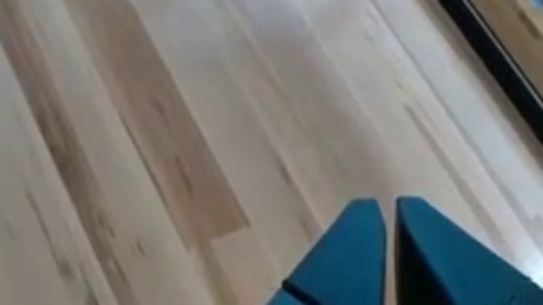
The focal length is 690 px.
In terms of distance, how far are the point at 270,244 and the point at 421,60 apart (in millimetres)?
255

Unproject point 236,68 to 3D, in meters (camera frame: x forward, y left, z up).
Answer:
(0.442, 0.021, 0.054)

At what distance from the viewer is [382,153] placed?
468mm

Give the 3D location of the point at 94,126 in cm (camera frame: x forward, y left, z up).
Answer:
(36.4, 9.1, 1.4)

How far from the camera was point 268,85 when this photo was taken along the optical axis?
44.8cm

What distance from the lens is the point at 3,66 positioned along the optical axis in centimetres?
35.6

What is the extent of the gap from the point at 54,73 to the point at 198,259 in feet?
0.408

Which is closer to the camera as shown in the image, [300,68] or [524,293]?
[524,293]

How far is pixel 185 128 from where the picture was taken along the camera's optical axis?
0.395 meters

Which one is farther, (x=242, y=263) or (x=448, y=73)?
(x=448, y=73)

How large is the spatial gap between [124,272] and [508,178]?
324 mm

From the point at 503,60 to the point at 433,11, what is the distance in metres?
0.077

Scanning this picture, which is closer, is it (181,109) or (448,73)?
(181,109)

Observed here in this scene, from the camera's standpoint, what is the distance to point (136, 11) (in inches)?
16.75

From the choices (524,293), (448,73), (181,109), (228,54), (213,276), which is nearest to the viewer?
(524,293)

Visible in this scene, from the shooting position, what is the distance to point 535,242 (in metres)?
0.502

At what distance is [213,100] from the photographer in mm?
417

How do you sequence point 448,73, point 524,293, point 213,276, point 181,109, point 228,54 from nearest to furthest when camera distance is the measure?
point 524,293 → point 213,276 → point 181,109 → point 228,54 → point 448,73

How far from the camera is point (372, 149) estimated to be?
0.466 metres

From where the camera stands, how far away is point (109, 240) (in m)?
0.333

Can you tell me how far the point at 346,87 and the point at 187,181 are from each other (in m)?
0.163

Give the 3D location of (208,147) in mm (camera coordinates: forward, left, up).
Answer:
(395, 34, 4)

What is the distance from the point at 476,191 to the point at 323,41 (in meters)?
0.158
